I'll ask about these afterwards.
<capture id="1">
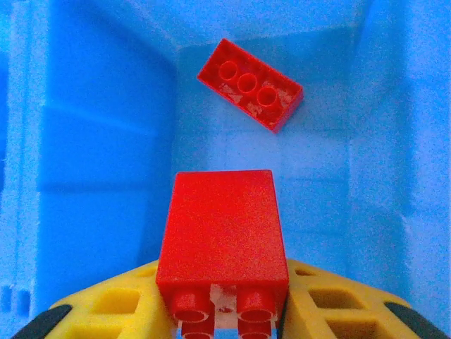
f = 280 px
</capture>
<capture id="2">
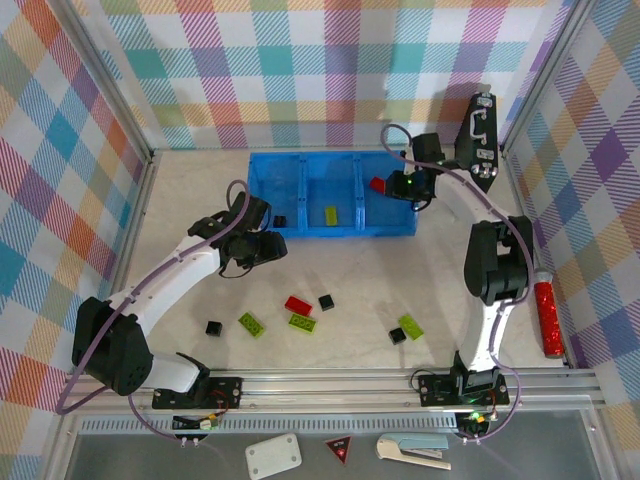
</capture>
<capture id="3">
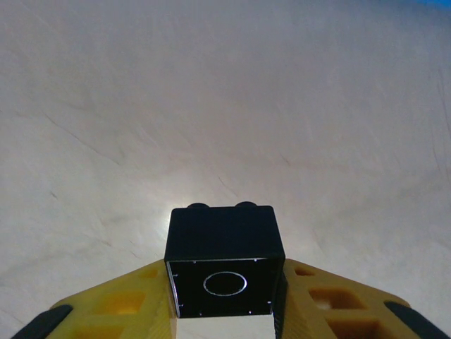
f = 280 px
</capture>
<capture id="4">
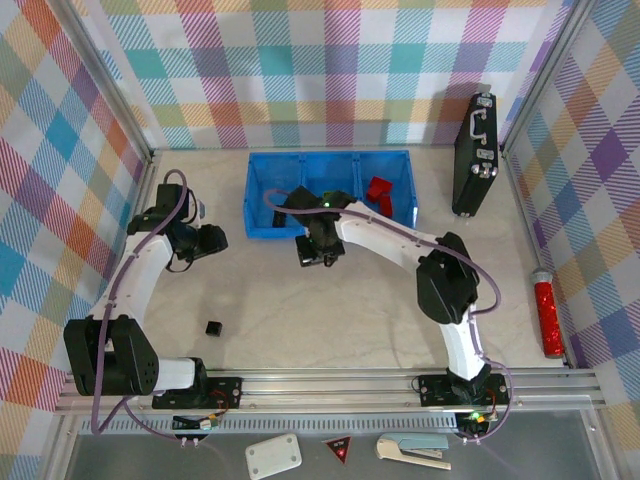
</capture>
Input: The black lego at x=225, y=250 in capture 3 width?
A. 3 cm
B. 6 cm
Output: A.
